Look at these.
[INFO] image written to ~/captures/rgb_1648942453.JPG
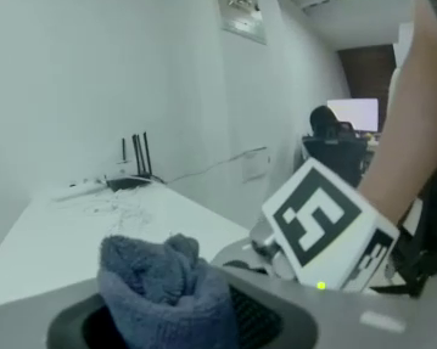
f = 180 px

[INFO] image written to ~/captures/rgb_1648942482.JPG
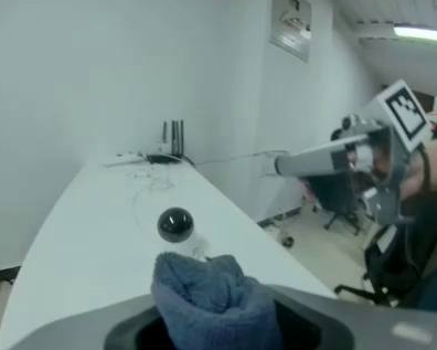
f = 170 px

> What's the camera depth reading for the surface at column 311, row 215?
191.2 cm.
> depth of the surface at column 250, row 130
118.4 cm.
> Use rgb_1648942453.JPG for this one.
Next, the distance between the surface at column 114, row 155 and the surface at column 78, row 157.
18.3 cm.
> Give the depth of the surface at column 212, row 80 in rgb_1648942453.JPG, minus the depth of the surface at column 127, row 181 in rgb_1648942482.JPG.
42.1 cm.
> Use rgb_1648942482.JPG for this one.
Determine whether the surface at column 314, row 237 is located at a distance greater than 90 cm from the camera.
Yes.
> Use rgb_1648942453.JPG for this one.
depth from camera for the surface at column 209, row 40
96.4 cm.
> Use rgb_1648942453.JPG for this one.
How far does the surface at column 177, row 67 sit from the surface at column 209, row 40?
25.5 cm.
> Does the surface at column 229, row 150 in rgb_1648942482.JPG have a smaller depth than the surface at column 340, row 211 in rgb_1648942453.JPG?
No.
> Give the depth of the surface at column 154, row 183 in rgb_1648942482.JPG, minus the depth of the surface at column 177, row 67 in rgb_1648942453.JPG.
-38.6 cm.
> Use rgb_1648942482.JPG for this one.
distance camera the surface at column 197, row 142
119.3 cm.
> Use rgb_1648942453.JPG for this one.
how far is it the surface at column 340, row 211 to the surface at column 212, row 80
110.0 cm.
